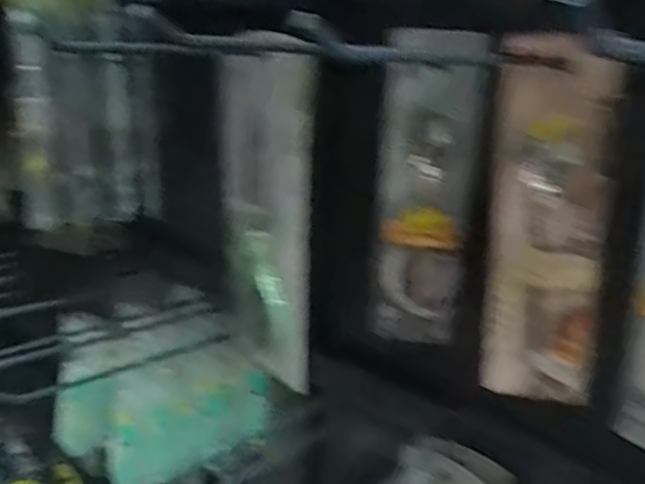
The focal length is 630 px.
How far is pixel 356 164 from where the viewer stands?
1.948 feet

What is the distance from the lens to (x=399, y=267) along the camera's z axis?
0.509m

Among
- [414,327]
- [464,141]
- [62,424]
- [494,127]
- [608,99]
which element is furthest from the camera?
[62,424]

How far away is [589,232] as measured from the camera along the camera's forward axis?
409 millimetres

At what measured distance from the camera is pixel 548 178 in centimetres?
40.4

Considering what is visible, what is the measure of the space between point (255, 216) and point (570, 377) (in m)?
0.261

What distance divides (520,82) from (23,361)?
554 mm

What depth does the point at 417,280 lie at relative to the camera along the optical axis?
20.30 inches

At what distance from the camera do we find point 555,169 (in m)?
0.401

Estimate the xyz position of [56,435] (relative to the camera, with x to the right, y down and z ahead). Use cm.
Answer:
(-28.8, 21.0, 67.6)

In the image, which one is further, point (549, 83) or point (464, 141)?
point (464, 141)

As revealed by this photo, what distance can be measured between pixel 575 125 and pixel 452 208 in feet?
0.399

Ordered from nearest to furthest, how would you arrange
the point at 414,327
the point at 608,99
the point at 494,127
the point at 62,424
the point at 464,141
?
the point at 608,99, the point at 494,127, the point at 464,141, the point at 414,327, the point at 62,424

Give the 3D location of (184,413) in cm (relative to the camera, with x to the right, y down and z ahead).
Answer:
(-14.3, 17.7, 64.9)

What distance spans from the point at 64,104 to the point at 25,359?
1.024 feet

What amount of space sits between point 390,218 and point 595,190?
0.155 meters

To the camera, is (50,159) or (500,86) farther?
(50,159)

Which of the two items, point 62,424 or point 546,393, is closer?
point 546,393

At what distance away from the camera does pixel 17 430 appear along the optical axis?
1.021 meters

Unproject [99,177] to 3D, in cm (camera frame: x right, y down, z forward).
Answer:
(-19.0, -5.5, 53.3)

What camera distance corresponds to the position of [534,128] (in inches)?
15.58

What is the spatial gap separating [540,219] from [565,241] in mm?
22

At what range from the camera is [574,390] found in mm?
452
